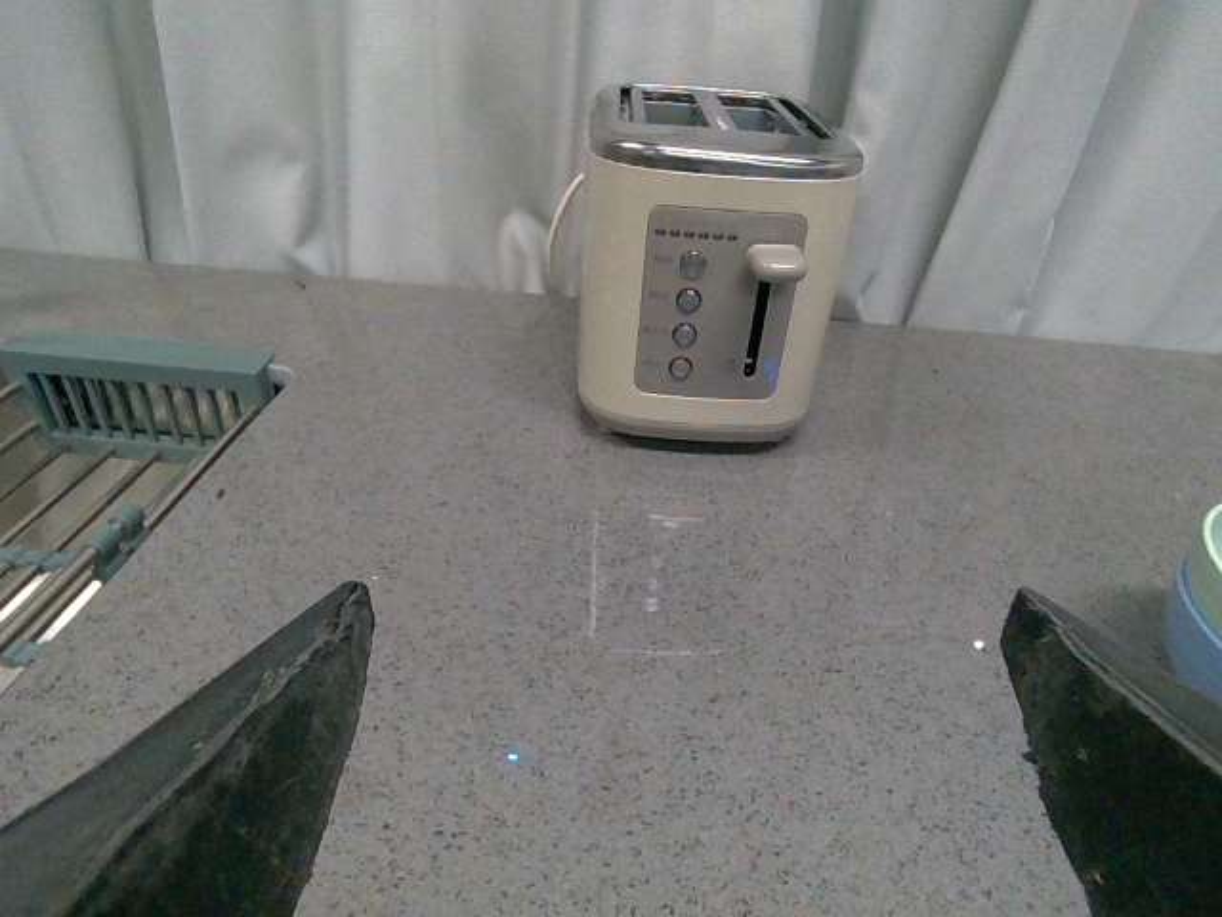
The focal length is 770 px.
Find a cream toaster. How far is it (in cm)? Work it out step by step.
Position in the image: (718, 190)
Endpoints: (583, 255), (836, 274)
Apparent span = √((836 − 583)² + (274 − 255)²) = 254 px
True span ≈ 14.4 cm
Distance from the camera = focal length × true span ÷ apparent span = 770 × 14.4 ÷ 254 = 43.7 cm
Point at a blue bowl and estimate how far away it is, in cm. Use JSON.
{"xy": [1194, 644], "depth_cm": 31.9}
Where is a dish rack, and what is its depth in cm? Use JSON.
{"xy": [117, 421], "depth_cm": 60.3}
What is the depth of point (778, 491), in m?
0.469
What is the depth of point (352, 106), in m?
0.634
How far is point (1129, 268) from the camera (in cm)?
65.4
